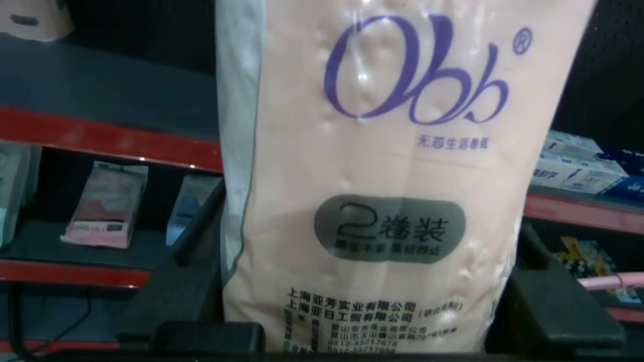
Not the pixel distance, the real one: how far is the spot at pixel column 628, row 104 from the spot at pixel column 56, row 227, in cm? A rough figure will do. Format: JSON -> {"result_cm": 131}
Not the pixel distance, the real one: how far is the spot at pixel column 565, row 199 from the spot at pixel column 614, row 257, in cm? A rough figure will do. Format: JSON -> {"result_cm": 78}
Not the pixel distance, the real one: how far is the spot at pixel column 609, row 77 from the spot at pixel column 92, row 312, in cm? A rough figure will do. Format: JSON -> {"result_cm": 140}
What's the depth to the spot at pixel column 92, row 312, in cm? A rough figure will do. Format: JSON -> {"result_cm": 89}
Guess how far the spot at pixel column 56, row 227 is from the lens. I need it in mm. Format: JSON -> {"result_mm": 680}
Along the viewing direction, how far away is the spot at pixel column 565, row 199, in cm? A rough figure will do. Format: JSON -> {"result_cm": 51}
